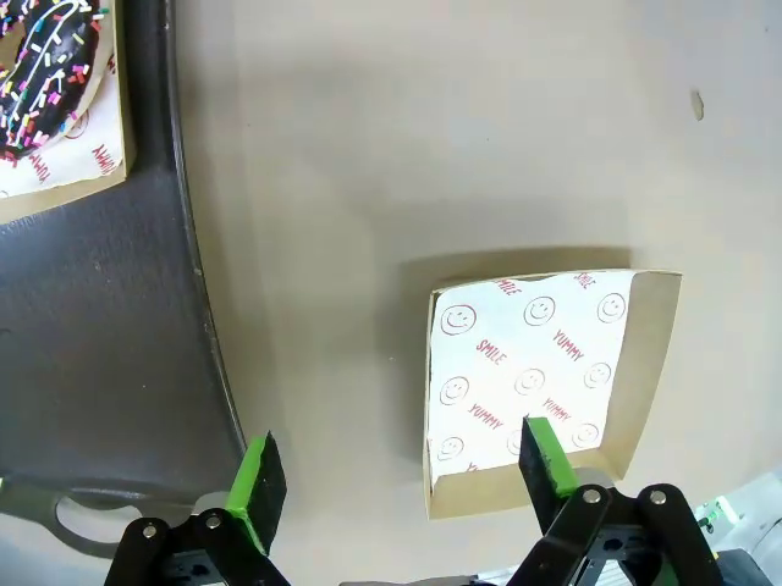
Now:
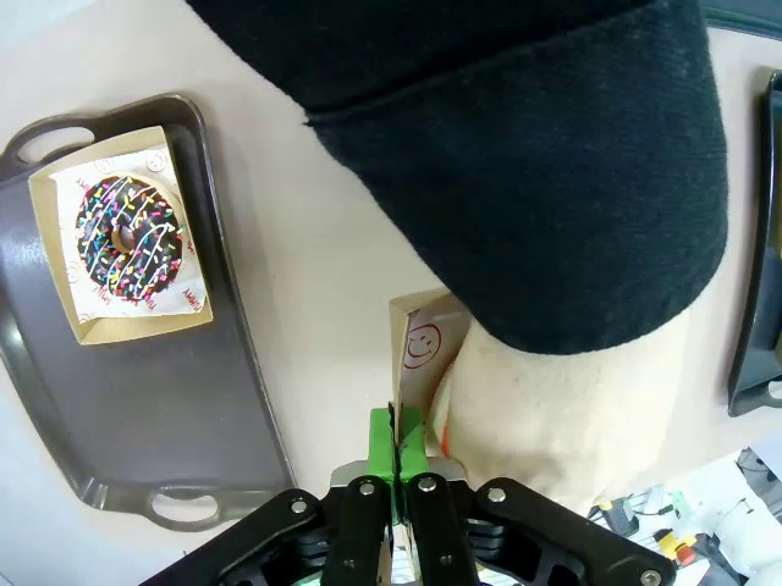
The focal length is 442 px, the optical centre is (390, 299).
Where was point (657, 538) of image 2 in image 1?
hidden
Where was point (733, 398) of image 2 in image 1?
out of view
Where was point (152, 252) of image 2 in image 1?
[44, 47]
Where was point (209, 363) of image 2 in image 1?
[126, 284]
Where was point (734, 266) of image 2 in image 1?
out of view
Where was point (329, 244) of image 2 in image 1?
[353, 69]
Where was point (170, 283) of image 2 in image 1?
[69, 119]
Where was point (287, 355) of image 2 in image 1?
[259, 274]
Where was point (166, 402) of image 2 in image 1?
[64, 353]
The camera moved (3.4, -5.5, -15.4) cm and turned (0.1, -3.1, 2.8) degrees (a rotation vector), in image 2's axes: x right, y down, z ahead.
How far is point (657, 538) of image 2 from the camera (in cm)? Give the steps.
Match in image 1: hidden, so can't triangulate
Depth ≈ 76.9 cm
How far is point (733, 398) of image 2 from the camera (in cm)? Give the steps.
Match in image 1: out of view, so can't triangulate
Depth ≈ 38.8 cm
